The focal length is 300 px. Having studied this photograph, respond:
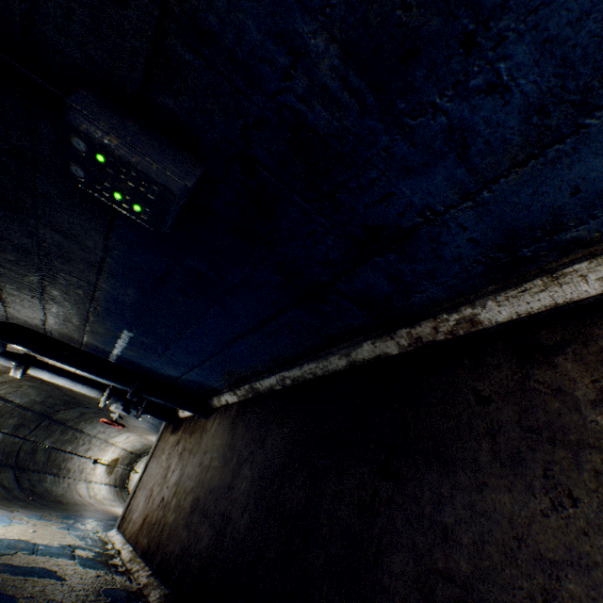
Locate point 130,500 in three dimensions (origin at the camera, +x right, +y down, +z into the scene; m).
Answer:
(-2.61, 3.05, 4.61)

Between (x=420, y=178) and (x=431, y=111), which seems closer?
(x=431, y=111)

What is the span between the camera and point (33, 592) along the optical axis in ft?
6.54

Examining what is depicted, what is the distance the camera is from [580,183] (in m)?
0.88

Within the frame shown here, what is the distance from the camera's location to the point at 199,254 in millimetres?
1522

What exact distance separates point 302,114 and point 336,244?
51cm

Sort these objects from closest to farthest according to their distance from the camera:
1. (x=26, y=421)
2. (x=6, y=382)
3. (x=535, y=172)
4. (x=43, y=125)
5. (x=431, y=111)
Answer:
(x=431, y=111)
(x=535, y=172)
(x=43, y=125)
(x=6, y=382)
(x=26, y=421)

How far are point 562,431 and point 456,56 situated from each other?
115 centimetres

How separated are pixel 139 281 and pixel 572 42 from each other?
2033mm

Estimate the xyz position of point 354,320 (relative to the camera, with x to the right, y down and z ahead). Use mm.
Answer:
(298, 108, 1689)

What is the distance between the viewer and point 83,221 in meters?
1.51

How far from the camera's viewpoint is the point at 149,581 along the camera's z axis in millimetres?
2598

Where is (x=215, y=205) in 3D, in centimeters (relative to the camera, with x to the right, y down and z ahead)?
(-36, -39, 125)

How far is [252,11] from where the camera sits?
73 centimetres

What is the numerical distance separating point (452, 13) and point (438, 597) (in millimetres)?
1677

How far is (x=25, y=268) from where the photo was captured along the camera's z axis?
2037mm

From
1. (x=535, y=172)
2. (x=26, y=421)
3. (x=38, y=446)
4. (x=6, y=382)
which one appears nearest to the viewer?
(x=535, y=172)

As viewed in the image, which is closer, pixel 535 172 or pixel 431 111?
pixel 431 111

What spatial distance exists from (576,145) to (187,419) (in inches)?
192

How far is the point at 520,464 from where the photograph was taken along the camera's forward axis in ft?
3.36

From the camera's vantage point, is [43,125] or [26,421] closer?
[43,125]

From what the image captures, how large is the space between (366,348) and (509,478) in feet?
2.97

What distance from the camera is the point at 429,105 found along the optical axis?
808 mm
